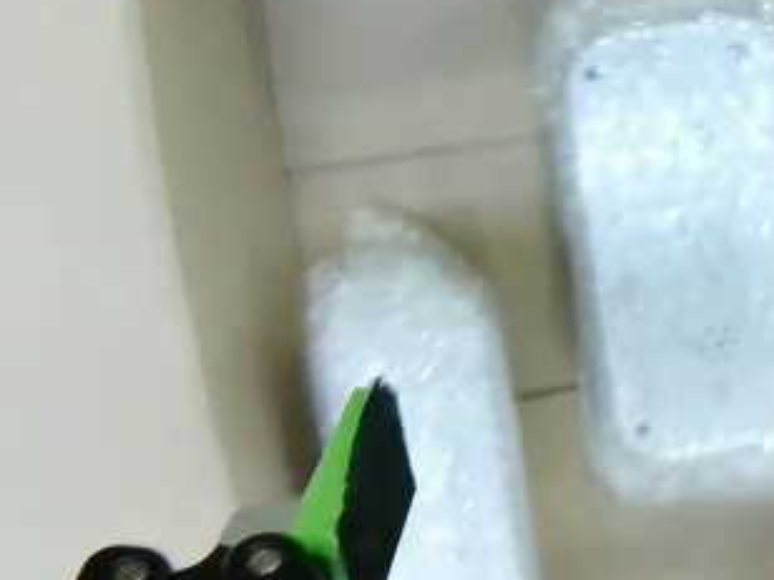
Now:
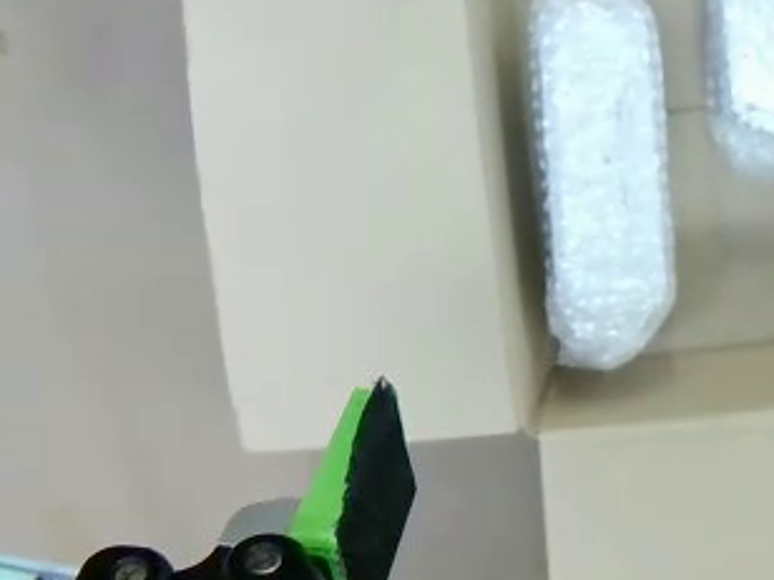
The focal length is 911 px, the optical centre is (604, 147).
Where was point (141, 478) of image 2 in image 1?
out of view
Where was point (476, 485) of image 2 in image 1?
out of view
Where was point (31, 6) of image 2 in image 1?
out of view
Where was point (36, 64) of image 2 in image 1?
out of view
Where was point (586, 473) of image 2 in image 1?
out of view
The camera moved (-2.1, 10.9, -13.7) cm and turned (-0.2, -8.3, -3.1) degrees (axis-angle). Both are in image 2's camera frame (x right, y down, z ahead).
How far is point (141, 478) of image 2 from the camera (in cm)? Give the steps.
Match in image 1: out of view, so can't triangulate
Depth ≈ 49.7 cm
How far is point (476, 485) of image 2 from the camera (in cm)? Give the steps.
Match in image 1: out of view, so can't triangulate
Depth ≈ 48.0 cm
